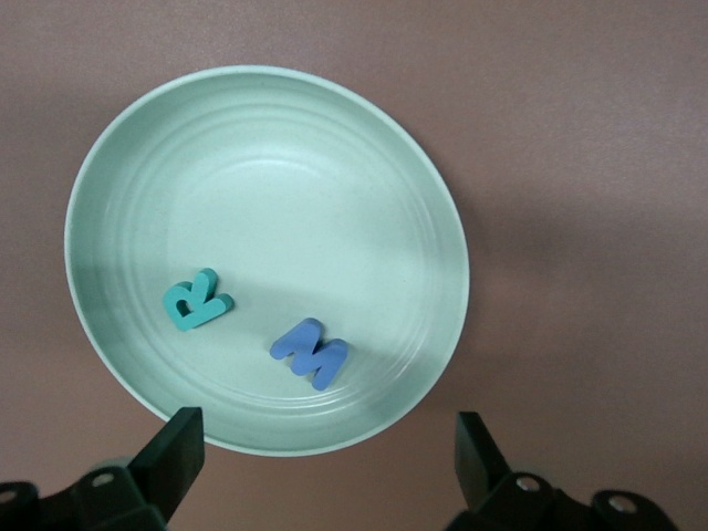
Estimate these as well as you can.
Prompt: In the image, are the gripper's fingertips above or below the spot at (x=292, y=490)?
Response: Above.

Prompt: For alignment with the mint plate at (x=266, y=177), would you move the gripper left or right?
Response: left

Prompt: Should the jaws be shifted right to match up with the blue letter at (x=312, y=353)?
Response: Nope.

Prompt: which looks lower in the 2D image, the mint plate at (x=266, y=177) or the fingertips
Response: The fingertips.

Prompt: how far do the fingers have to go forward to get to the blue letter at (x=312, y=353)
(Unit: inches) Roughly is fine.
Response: 3

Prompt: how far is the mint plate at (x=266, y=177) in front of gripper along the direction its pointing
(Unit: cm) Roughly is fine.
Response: 6

